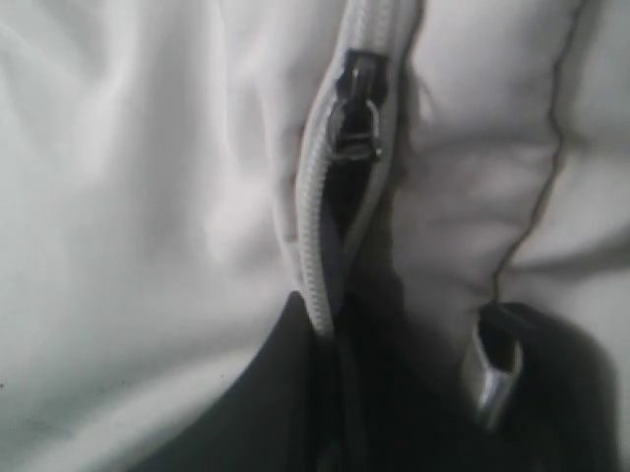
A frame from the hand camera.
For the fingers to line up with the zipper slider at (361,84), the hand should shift 10 mm right.
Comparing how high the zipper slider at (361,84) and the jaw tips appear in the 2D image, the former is higher.
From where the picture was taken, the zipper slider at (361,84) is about 99 mm away.
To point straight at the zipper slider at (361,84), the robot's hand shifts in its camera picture up.
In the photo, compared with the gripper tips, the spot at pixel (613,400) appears lower.
